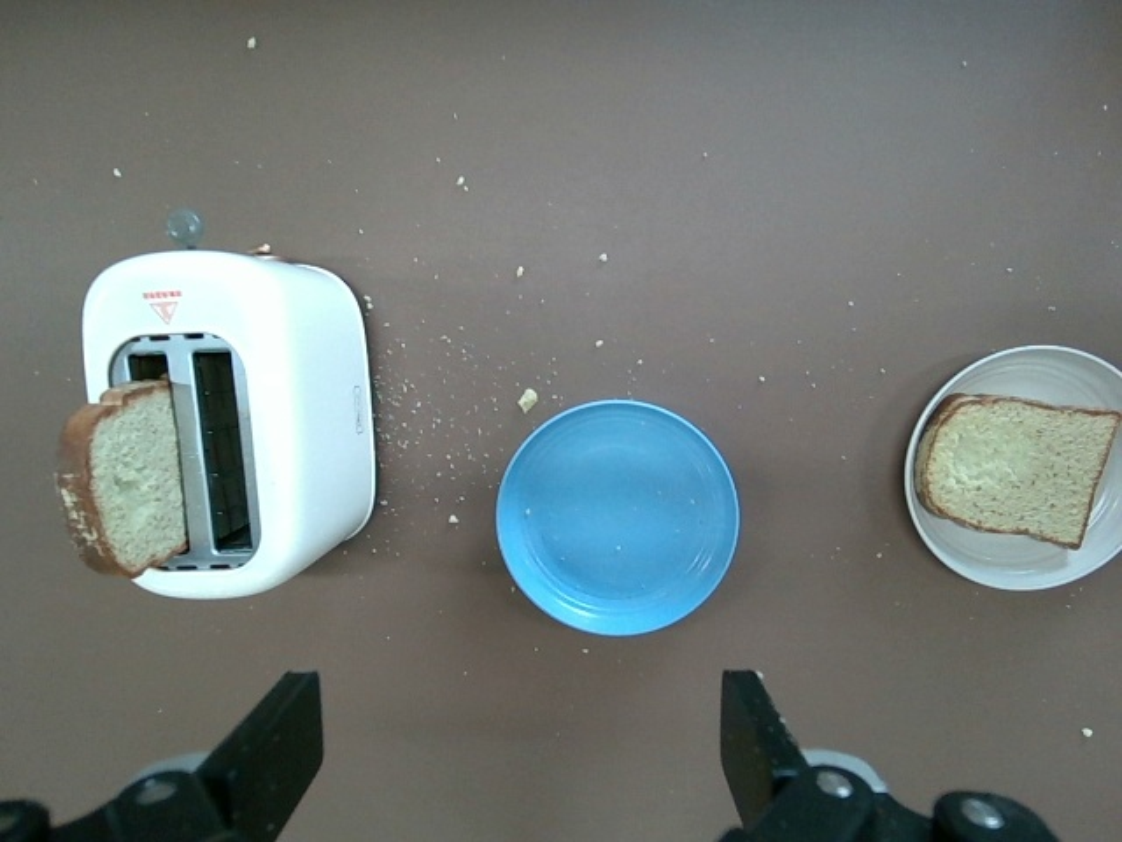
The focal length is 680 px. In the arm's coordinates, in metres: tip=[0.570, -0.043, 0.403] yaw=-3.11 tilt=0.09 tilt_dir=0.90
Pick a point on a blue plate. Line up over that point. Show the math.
Blue plate: at (617, 495)
Going straight down, the gripper lands at: (584, 427)
Gap right in the picture ≈ 0.027 m
Gap up in the picture ≈ -0.059 m
Picture right, in the arm's axes = (cos(yaw), sin(yaw)) = (cos(-3.11), sin(-3.11)) = (-1.000, -0.032)
Picture up, in the arm's axes = (-sin(yaw), cos(yaw)) = (0.032, -1.000)
Move = gap right × picture right + gap up × picture up = 0.027 × (-1.000, -0.032) + (-0.059) × (0.032, -1.000) = (-0.029, 0.058) m
New position = tip + move = (0.570, -0.043) + (-0.029, 0.058) = (0.541, 0.015) m
Length of the move = √((-0.029)² + 0.058²) = 0.065 m
Lined up before the move (within 0.02 m)? 0.065 ≥ 0.02, so no
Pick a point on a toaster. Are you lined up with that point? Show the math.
Toaster: at (255, 341)
Going straight down, the gripper lands at: (584, 427)
Gap right in the picture ≈ -0.194 m
Gap up in the picture ≈ 0.078 m
Picture right, in the arm's axes = (cos(yaw), sin(yaw)) = (cos(-3.11), sin(-3.11)) = (-1.000, -0.032)
Picture up, in the arm's axes = (-sin(yaw), cos(yaw)) = (0.032, -1.000)
Move = gap right × picture right + gap up × picture up = -0.194 × (-1.000, -0.032) + 0.078 × (0.032, -1.000) = (0.196, -0.072) m
New position = tip + move = (0.570, -0.043) + (0.196, -0.072) = (0.766, -0.115) m
Length of the move = √(0.196² + (-0.072)²) = 0.209 m
Lined up (within 0.02 m)? 0.209 ≥ 0.02, so no
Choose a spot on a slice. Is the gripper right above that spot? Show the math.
Slice: at (118, 478)
Going straight down, the gripper lands at: (584, 427)
Gap right in the picture ≈ -0.251 m
Gap up in the picture ≈ 0.006 m (measured in the arm's xy plane; from this camera angle, the point appears below the landing spot)
Picture right, in the arm's axes = (cos(yaw), sin(yaw)) = (cos(-3.11), sin(-3.11)) = (-1.000, -0.032)
Picture up, in the arm's axes = (-sin(yaw), cos(yaw)) = (0.032, -1.000)
Move = gap right × picture right + gap up × picture up = -0.251 × (-1.000, -0.032) + 0.006 × (0.032, -1.000) = (0.251, 0.002) m
New position = tip + move = (0.570, -0.043) + (0.251, 0.002) = (0.821, -0.041) m
Length of the move = √(0.251² + 0.002²) = 0.251 m
Lined up (within 0.02 m)? 0.251 ≥ 0.02, so no
